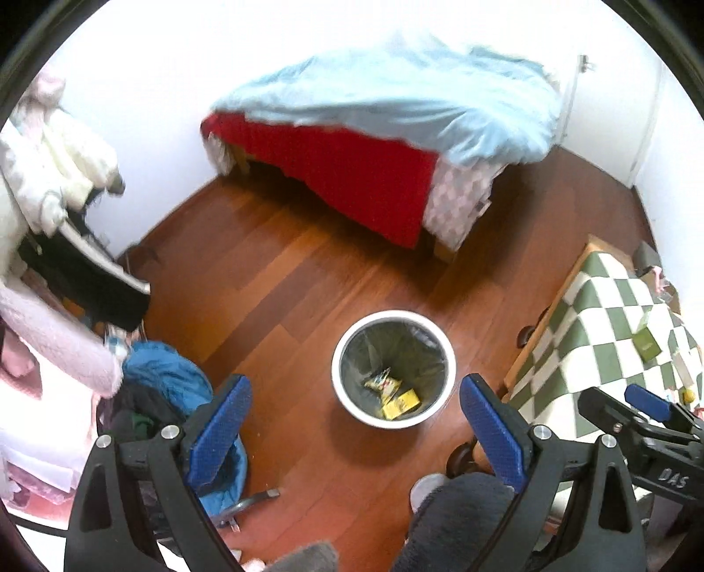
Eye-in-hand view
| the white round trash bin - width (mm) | 253 |
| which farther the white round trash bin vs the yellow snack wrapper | yellow snack wrapper |
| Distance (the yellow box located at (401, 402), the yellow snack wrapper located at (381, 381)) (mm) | 84 |
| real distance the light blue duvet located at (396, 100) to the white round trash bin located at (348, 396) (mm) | 741 |
